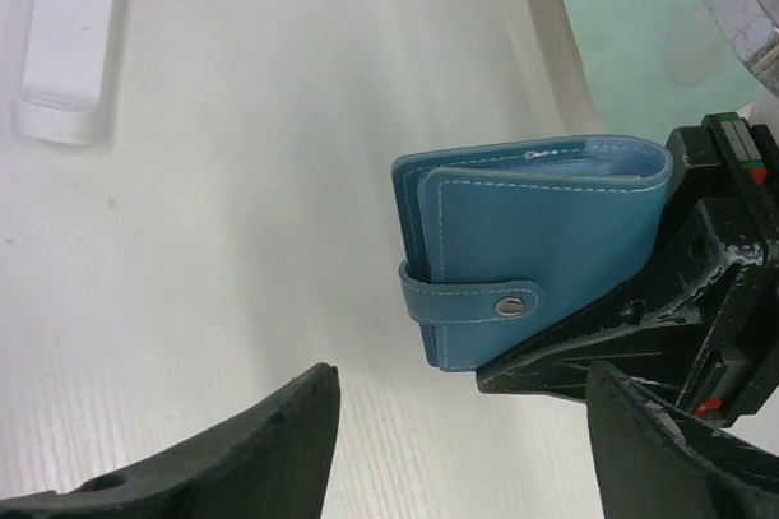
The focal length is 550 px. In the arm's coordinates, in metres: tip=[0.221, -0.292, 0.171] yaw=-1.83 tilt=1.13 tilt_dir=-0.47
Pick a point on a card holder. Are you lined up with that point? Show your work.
Card holder: at (529, 216)
Where the gripper would land if lowered straight down: (340, 400)
Offset right in the picture ~ 0.020 m
Offset up in the picture ~ 0.047 m
Picture right, in the arm's axes = (cos(yaw), sin(yaw)) = (cos(-1.83), sin(-1.83)) = (-0.256, -0.967)
Picture up, in the arm's axes = (-sin(yaw), cos(yaw)) = (0.967, -0.256)
Move = offset right * picture right + offset up * picture up = 0.020 * (-0.256, -0.967) + 0.047 * (0.967, -0.256) = (0.040, -0.031) m
Target = tip + move = (0.221, -0.292) + (0.040, -0.031) = (0.261, -0.323) m
Distance to move = sqrt(0.040**2 + (-0.031)**2) = 0.051 m
Lined up (within 0.02 m)? 0.051 >= 0.02, so no
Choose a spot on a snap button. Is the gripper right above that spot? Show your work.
Snap button: at (510, 306)
Where the gripper would land if lowered straight down: (340, 400)
Offset right in the picture ~ 0.029 m
Offset up in the picture ~ 0.026 m
Picture right, in the arm's axes = (cos(yaw), sin(yaw)) = (cos(-1.83), sin(-1.83)) = (-0.256, -0.967)
Picture up, in the arm's axes = (-sin(yaw), cos(yaw)) = (0.967, -0.256)
Move = offset right * picture right + offset up * picture up = 0.029 * (-0.256, -0.967) + 0.026 * (0.967, -0.256) = (0.018, -0.035) m
Target = tip + move = (0.221, -0.292) + (0.018, -0.035) = (0.239, -0.327) m
Distance to move = sqrt(0.018**2 + (-0.035)**2) = 0.039 m
Lined up (within 0.02 m)? 0.039 >= 0.02, so no
